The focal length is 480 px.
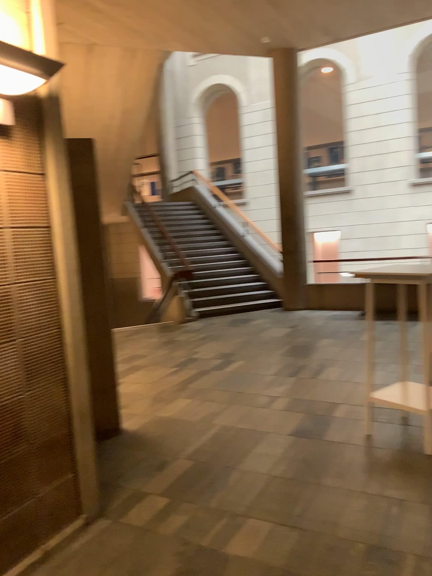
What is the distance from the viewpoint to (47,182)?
2334 mm

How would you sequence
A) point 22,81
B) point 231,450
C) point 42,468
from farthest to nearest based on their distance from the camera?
point 231,450 → point 42,468 → point 22,81

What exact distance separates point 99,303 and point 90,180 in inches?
36.6

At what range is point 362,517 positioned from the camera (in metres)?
2.43

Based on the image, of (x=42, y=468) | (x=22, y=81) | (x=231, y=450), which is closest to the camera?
(x=22, y=81)

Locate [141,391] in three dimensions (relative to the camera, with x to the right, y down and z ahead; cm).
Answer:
(-74, 103, 470)

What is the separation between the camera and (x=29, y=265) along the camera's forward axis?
7.36ft

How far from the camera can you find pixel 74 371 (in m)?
2.45

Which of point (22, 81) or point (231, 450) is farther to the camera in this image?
point (231, 450)

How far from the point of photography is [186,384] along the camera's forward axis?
15.8ft

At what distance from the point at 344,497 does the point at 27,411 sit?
1.73m

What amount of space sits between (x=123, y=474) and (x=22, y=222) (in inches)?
67.8

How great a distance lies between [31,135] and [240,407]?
2.76 m

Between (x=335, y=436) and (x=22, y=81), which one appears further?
(x=335, y=436)

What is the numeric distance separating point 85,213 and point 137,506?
1.99m

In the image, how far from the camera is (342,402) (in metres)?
4.03

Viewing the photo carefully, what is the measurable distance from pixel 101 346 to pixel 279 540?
77.7 inches

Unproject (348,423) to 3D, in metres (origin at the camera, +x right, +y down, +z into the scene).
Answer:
(1.00, 1.03, 3.62)

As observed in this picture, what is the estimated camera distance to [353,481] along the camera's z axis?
9.12ft

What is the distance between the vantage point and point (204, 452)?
3.29 meters

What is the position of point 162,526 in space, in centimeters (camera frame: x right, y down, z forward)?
(-28, 124, 246)

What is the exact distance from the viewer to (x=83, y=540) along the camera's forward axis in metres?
2.40
